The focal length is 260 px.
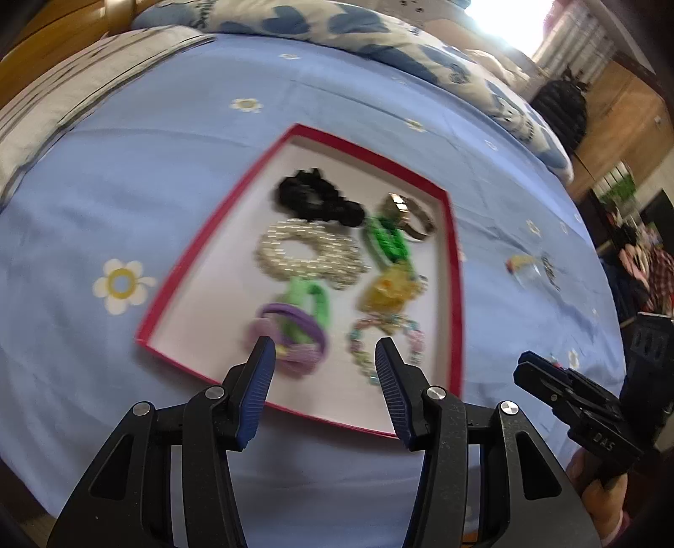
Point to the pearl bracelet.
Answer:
(303,252)

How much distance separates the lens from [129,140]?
217 millimetres

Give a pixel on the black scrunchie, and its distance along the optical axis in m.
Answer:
(314, 197), 0.230 m

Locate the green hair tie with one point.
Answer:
[318,295]

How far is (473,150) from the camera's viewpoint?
0.478 meters

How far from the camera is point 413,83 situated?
604 millimetres

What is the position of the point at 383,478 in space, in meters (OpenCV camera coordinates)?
(0.040, 0.137, 0.136)

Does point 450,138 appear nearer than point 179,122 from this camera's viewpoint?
No

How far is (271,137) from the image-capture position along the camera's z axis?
0.282 m

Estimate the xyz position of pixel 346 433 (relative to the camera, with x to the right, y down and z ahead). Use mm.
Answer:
(14, 101, 147)

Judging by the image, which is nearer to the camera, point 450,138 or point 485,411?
point 485,411

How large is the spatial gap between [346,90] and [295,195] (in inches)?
14.38

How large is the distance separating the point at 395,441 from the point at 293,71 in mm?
611

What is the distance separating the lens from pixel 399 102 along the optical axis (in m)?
0.473

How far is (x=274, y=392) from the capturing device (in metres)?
0.152

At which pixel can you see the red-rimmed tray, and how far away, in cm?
[455, 269], 23.1 cm

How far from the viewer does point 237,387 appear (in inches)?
3.12

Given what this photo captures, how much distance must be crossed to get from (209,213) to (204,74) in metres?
0.365

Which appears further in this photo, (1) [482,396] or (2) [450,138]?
(2) [450,138]

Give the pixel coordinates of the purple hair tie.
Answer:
(294, 337)

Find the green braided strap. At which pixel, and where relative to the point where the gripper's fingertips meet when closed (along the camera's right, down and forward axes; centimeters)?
(386, 242), offset (5.5, -6.6, 9.6)

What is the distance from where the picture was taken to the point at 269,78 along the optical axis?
368 millimetres

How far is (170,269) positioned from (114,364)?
8.2 centimetres
